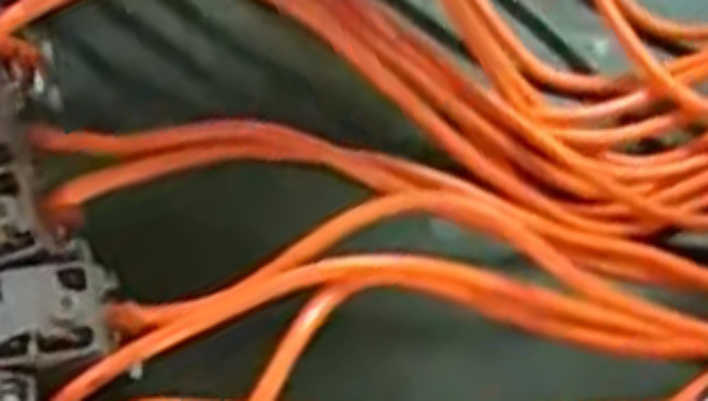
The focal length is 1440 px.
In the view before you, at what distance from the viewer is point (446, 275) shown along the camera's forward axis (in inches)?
13.22

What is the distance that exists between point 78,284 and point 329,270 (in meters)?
0.063

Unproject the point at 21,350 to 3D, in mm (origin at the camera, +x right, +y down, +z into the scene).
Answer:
(-79, 35, 336)

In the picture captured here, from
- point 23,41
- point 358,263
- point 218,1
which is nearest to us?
point 358,263

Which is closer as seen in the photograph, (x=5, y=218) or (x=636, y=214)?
(x=5, y=218)

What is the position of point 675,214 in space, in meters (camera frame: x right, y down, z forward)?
(0.090, 0.004, 0.416)

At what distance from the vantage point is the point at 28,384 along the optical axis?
336mm

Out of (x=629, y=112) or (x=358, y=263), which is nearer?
(x=358, y=263)

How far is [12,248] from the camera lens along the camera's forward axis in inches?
13.57

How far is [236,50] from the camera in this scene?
43.9 centimetres

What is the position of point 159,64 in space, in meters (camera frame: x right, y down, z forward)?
(-0.059, -0.041, 0.433)

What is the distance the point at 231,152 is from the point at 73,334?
61mm

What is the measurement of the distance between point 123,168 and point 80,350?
0.045 meters

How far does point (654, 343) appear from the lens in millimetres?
363

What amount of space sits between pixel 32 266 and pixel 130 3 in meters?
0.100

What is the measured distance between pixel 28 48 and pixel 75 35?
29 mm

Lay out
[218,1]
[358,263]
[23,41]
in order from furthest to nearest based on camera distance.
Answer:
[218,1], [23,41], [358,263]

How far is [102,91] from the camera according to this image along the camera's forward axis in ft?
1.416

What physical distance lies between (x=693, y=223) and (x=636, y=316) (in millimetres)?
58

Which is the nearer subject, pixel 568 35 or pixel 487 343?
pixel 487 343

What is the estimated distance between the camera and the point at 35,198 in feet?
1.142

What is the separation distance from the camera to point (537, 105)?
423 millimetres

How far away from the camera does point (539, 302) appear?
0.350 metres
